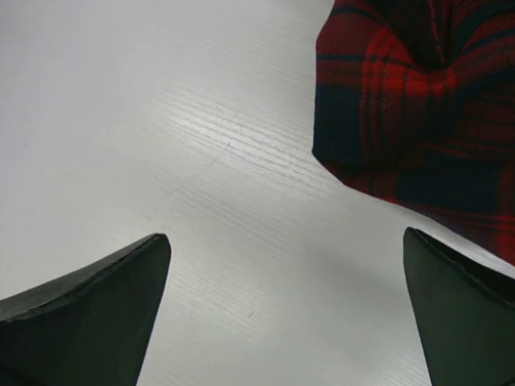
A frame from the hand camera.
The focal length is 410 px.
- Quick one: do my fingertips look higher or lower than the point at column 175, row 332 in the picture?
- higher
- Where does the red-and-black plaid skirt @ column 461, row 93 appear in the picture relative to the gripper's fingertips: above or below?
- above
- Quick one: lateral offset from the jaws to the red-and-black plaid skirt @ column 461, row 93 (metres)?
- right by 0.065 metres
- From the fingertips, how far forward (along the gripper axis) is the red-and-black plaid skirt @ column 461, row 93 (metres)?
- 0.040 metres
